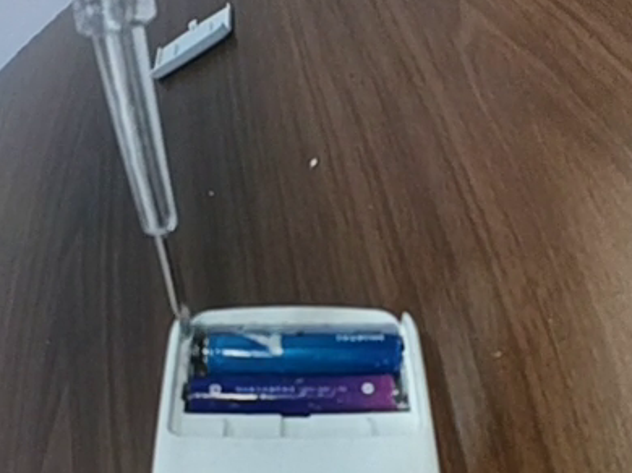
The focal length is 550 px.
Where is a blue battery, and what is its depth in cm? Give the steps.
Position in the image: (331, 352)
Endpoints: (193, 353), (402, 353)
Size in pixels = 402 − 193 = 209 px
True size ≈ 4.4 cm
Depth = focal length × true size / size in pixels = 550 × 4.4 / 209 = 11.6 cm
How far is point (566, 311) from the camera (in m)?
0.109
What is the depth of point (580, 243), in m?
0.113
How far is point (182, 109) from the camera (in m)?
0.236
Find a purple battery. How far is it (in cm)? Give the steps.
Position in the image: (284, 396)
Endpoints: (187, 396), (396, 394)
Size in pixels = √((396 − 187)² + (396 − 394)²) = 209 px
True size ≈ 4.2 cm
Depth = focal length × true size / size in pixels = 550 × 4.2 / 209 = 11.1 cm
